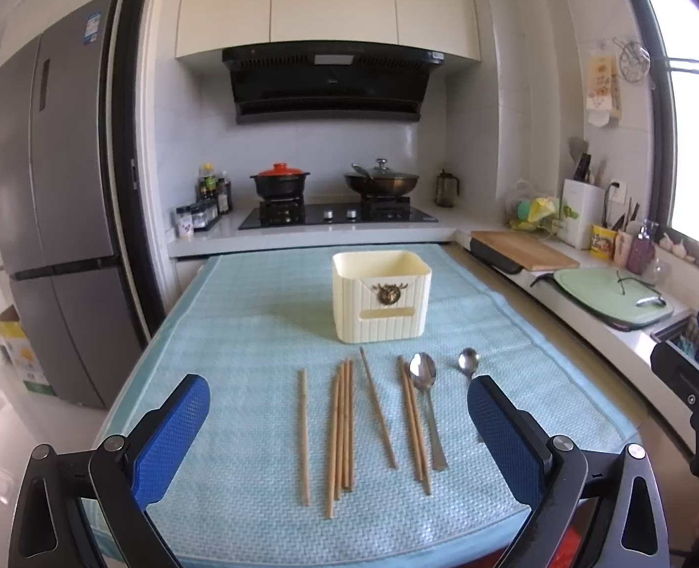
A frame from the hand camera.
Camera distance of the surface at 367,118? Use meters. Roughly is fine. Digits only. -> 1.33
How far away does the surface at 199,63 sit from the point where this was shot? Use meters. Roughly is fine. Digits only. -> 0.92
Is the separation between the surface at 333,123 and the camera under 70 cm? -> no
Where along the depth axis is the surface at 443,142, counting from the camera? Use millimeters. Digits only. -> 1471
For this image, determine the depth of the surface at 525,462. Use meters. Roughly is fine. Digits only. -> 0.06
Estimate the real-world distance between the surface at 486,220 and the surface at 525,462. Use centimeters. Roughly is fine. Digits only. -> 129
